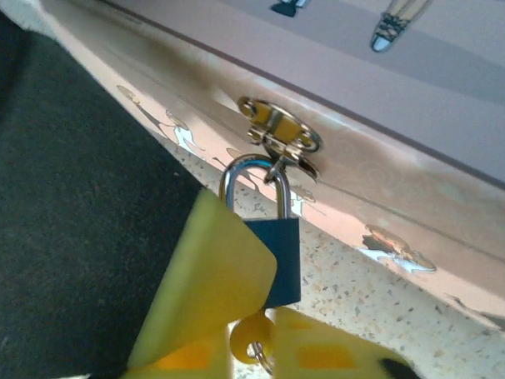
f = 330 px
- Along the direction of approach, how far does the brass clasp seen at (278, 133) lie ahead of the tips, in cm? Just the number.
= 1.4
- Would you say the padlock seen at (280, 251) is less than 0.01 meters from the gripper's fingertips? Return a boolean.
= False
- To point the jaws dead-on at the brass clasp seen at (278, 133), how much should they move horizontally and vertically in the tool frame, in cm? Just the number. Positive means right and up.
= (0.7, 5.1)
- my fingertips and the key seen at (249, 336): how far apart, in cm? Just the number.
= 0.4
